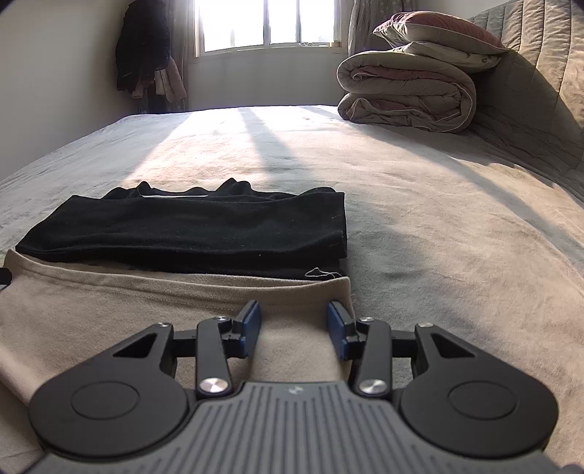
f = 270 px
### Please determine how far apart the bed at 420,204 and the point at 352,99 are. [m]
0.709 metres

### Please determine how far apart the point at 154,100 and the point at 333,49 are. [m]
1.736 metres

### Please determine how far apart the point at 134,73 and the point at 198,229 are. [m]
2.508 metres

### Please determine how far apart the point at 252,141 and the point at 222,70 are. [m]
2.144 metres

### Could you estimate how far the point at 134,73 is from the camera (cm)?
176.5 centimetres

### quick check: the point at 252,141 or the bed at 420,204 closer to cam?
The bed at 420,204

